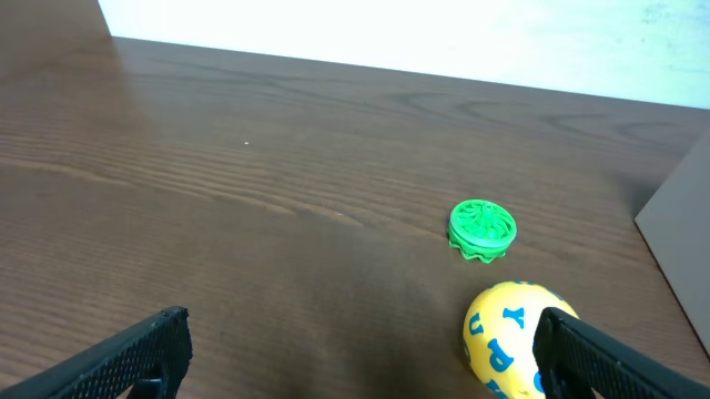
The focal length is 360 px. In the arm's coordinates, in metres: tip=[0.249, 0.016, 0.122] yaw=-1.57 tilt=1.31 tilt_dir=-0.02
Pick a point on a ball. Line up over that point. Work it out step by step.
Ball: at (506, 308)
Spot straight below the gripper: below the image
Gap right in the image ~ 0.083 m
Gap up in the image ~ 0.055 m
Image right, in the arm's axes = (cos(yaw), sin(yaw)) = (cos(-1.57), sin(-1.57)) = (0.001, -1.000)
Image up, in the arm's axes = (-sin(yaw), cos(yaw)) = (1.000, 0.001)
Move = gap right * image right + gap up * image up = 0.083 * (0.001, -1.000) + 0.055 * (1.000, 0.001) = (0.055, -0.083) m
Target = tip + move = (0.249, 0.016) + (0.055, -0.083) = (0.304, -0.067) m
Distance to move = sqrt(0.055**2 + (-0.083)**2) = 0.100 m
Already lined up (within 0.02 m)? 0.100 >= 0.02, so no
